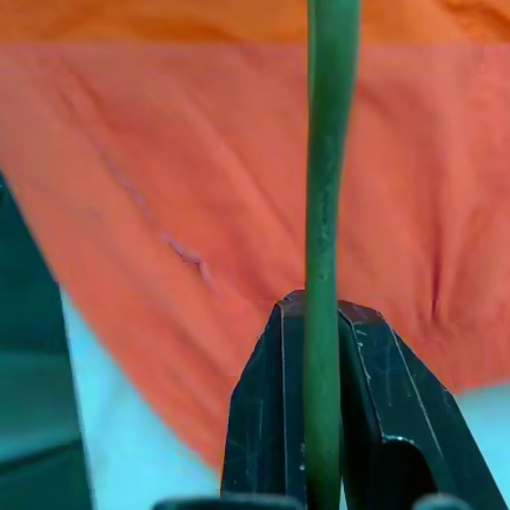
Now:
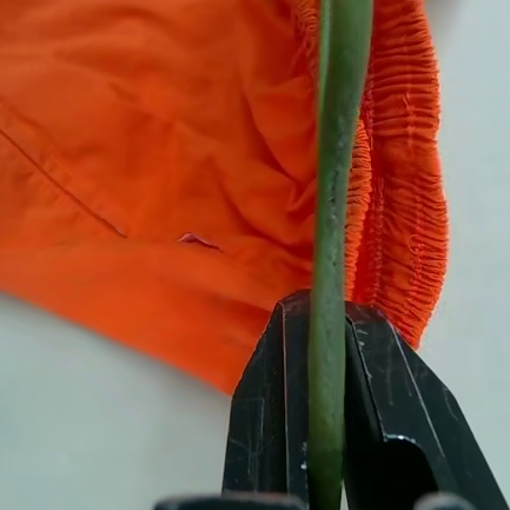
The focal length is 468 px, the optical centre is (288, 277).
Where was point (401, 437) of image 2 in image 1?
on the gripper
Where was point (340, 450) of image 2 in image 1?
on the gripper
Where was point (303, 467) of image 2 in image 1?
on the gripper
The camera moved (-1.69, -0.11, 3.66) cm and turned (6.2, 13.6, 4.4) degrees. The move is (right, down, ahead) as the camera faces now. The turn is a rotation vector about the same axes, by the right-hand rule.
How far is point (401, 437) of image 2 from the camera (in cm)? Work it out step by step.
Match in image 1: it moves with the camera, so can't triangulate
Depth ≈ 5.7 cm
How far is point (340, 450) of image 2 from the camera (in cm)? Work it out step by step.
Match in image 1: it moves with the camera, so can't triangulate
Depth ≈ 6.2 cm
